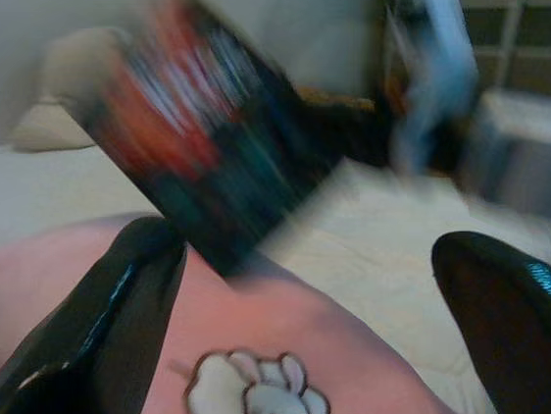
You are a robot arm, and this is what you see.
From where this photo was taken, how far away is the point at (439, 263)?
10.2 centimeters

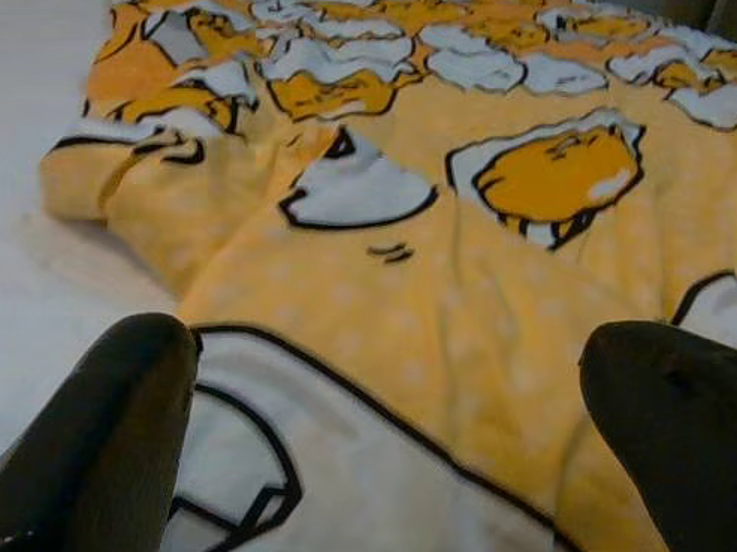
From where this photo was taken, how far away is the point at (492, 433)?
25.3 centimeters

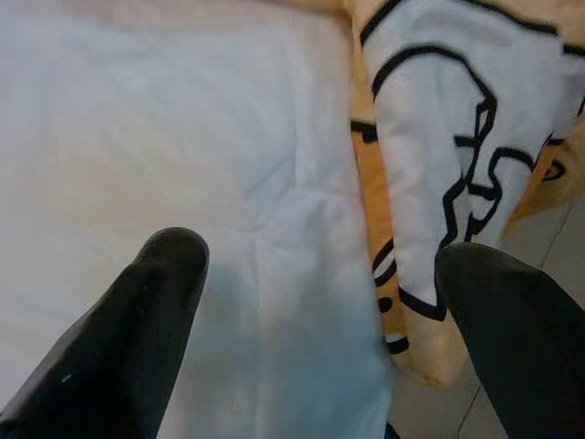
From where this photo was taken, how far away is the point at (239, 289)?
15.1 centimeters

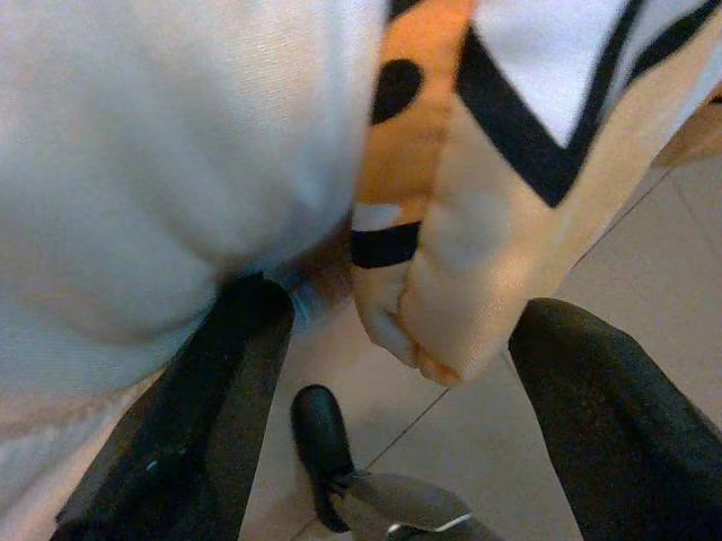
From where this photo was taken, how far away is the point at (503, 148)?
6.1 centimeters

